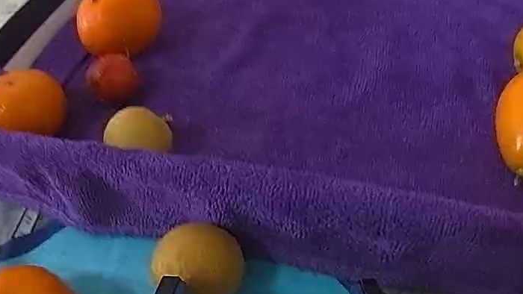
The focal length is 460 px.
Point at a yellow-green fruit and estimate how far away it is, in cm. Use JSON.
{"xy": [199, 262], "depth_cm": 12.7}
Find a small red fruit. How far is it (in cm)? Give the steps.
Position in the image: (110, 77)
Opposite edges: (95, 94), (130, 59)
Span in pixels = √((130 - 95)² + (94 - 59)²) = 49 px
Actual span ≈ 2.1 cm
Distance from the camera = focal length × actual span / span in pixels = 460 × 2.1 / 49 = 19.7 cm
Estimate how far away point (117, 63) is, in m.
0.185
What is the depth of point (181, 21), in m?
0.229
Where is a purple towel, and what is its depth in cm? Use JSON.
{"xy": [333, 23], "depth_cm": 21.2}
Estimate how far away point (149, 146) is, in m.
0.156
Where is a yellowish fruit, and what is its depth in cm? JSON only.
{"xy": [139, 130], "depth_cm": 15.8}
